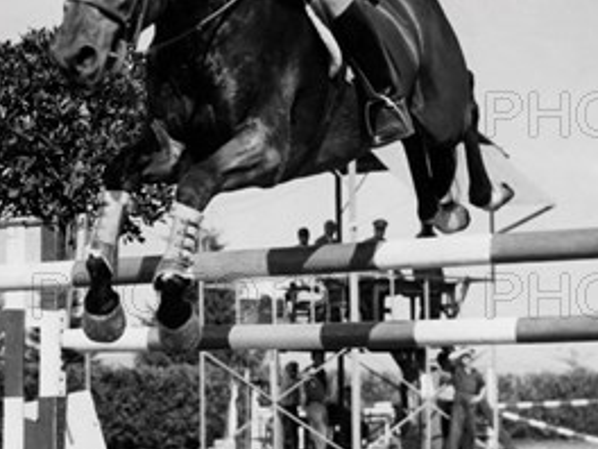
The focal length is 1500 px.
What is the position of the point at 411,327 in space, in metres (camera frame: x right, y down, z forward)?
(0.42, 0.39, 5.63)

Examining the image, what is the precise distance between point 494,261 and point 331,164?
39.9 inches

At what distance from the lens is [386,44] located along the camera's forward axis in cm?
588

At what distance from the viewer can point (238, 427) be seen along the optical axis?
2513cm

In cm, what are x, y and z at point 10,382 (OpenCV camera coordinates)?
(-134, 73, 693)

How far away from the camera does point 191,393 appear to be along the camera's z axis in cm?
2658

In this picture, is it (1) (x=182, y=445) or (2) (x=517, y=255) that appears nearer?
(2) (x=517, y=255)

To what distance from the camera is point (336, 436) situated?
69.4 feet

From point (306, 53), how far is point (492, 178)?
158 cm

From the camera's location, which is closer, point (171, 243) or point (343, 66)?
point (171, 243)

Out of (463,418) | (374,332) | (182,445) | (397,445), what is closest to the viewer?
(374,332)

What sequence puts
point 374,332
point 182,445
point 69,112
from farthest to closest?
point 182,445 → point 69,112 → point 374,332

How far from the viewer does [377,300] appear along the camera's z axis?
18.9 m

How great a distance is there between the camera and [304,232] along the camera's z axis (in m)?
15.0

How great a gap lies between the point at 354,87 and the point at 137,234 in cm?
843

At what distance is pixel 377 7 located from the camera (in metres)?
6.08

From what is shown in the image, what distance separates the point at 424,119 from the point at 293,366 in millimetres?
15365

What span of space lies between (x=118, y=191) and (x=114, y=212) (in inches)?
3.6

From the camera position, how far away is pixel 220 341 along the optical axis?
19.2ft

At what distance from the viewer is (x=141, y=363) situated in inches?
1225

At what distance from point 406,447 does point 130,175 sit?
16.9 meters

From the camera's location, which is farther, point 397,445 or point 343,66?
point 397,445

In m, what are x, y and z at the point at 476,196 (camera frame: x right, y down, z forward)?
(0.79, -0.13, 6.71)
